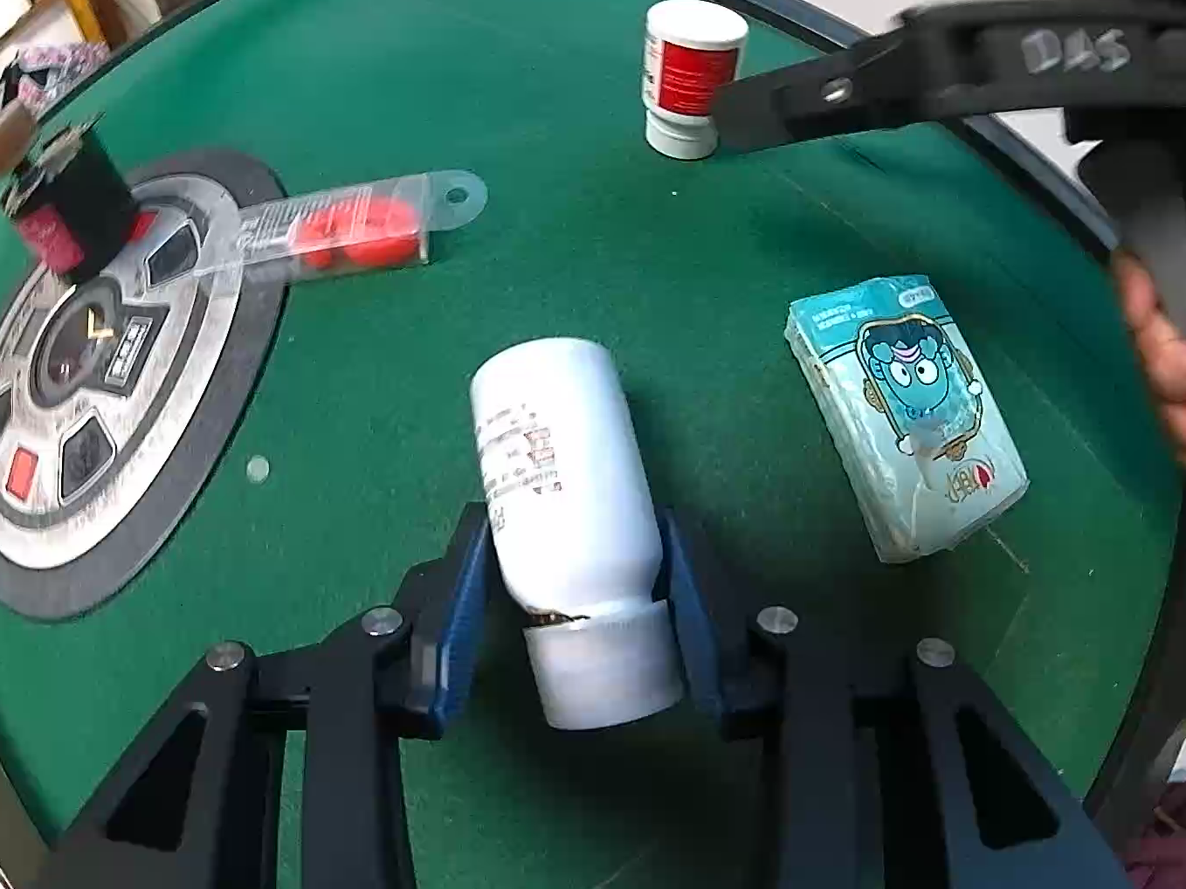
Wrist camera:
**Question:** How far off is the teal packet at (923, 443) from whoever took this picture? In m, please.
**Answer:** 0.115 metres.

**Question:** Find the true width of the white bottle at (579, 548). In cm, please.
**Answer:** 3.1 centimetres.

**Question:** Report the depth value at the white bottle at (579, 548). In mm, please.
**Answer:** 93 millimetres.

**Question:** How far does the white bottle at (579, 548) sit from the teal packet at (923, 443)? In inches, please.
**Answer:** 3.6 inches.

